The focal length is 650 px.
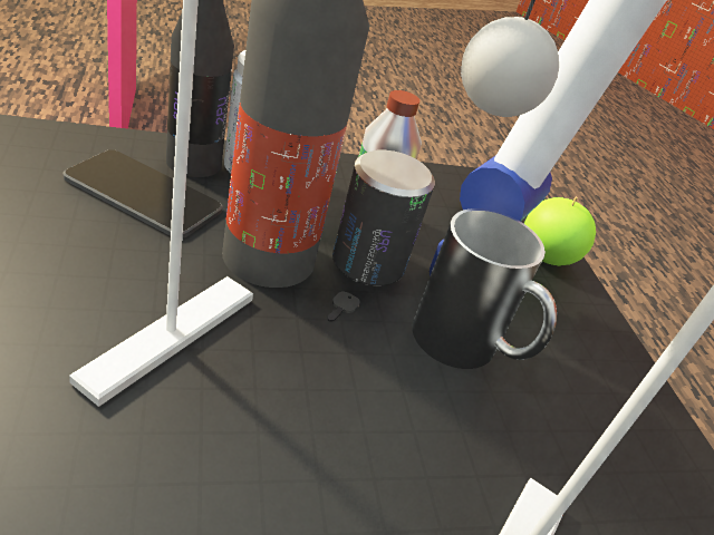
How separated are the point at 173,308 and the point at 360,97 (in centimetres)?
212.1

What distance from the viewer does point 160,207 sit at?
24.69 inches

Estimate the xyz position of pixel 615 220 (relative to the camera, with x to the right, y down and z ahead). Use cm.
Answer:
(86.5, -15.9, 217.4)

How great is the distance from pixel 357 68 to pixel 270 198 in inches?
4.88

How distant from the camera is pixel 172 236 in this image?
44.6cm

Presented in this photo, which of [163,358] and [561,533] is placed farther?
[163,358]

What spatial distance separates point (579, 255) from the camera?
0.684 m

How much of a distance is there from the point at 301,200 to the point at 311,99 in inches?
3.51

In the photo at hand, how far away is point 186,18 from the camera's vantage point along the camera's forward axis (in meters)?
0.354

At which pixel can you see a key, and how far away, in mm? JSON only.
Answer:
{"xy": [344, 304], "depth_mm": 585}

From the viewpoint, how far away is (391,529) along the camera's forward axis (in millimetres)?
428

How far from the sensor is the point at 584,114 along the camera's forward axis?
51.0 centimetres

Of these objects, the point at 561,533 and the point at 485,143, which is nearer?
the point at 561,533

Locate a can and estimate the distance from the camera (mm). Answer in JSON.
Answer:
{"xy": [382, 216], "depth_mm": 566}

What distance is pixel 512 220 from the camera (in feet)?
1.793

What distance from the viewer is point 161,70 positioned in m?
2.292

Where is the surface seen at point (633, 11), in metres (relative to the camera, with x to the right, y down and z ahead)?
(0.192, -0.178, 0.451)

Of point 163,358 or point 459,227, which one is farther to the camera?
point 459,227

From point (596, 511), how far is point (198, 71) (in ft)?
1.683

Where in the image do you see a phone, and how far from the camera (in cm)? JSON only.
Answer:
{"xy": [141, 191], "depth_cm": 64.1}

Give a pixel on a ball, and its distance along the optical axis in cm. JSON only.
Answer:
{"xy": [510, 67], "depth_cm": 25.2}
